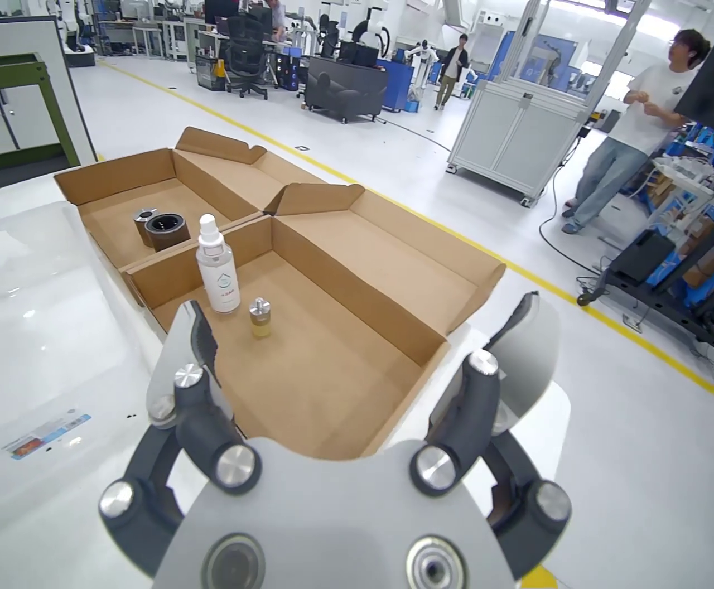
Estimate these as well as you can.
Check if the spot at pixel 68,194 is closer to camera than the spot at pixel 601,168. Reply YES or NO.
YES
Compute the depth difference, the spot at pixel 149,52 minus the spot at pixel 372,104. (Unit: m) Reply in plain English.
The depth gap between the spot at pixel 372,104 and the farther spot at pixel 149,52 is 0.92 meters.
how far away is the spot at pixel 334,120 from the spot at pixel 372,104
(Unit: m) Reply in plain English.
The spot at pixel 372,104 and the spot at pixel 334,120 are 0.48 meters apart.
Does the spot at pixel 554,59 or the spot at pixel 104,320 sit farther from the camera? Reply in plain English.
When the spot at pixel 554,59 and the spot at pixel 104,320 are compared by camera distance, the farther is the spot at pixel 554,59.
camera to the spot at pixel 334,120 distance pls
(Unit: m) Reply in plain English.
Measured from the camera, the spot at pixel 334,120 is 3.15 meters away.
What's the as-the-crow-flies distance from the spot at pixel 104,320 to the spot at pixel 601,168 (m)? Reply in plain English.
The actual distance between the spot at pixel 104,320 and the spot at pixel 601,168 is close to 2.72 meters.
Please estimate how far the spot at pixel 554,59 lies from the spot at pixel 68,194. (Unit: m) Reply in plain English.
The Euclidean distance from the spot at pixel 554,59 to the spot at pixel 68,194 measures 2.86 meters.
